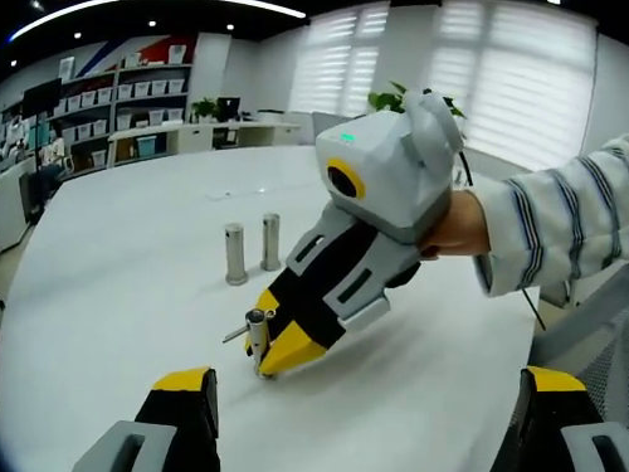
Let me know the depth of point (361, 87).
Roughly 294.3 centimeters.
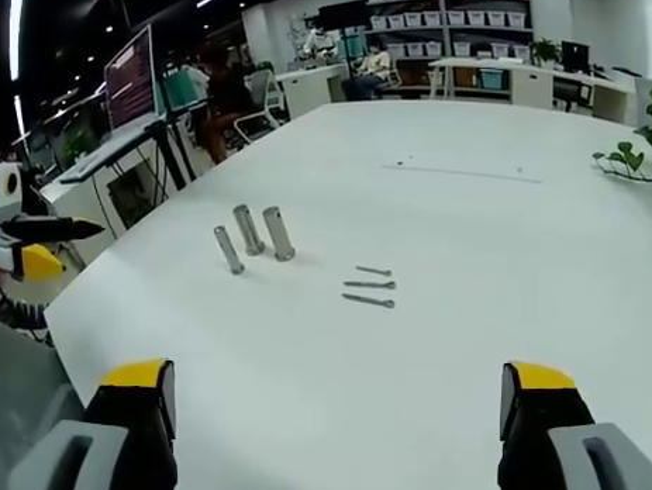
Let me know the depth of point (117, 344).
Roughly 28.5 centimeters.
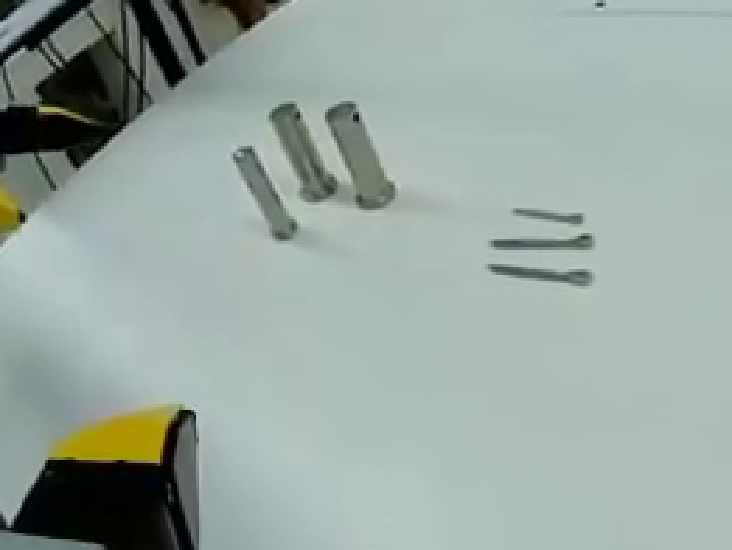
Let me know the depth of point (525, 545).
Roughly 19.2 centimeters.
